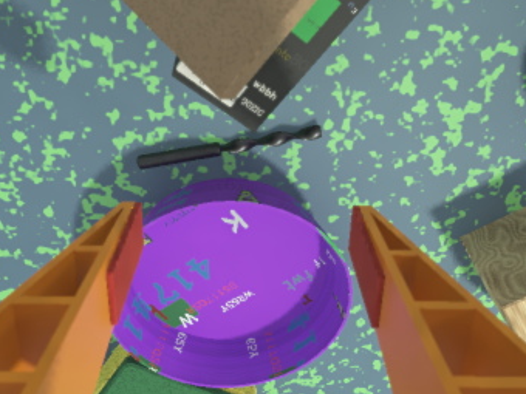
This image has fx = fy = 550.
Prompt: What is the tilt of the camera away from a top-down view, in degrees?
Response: 34

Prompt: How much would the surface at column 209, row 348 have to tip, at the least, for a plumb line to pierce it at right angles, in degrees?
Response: 75

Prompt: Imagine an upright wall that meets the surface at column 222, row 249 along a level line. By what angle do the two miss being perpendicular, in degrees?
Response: 0

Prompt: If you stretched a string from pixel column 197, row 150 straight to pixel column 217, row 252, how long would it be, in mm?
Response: 48

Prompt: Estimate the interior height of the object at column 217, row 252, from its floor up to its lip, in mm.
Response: 21

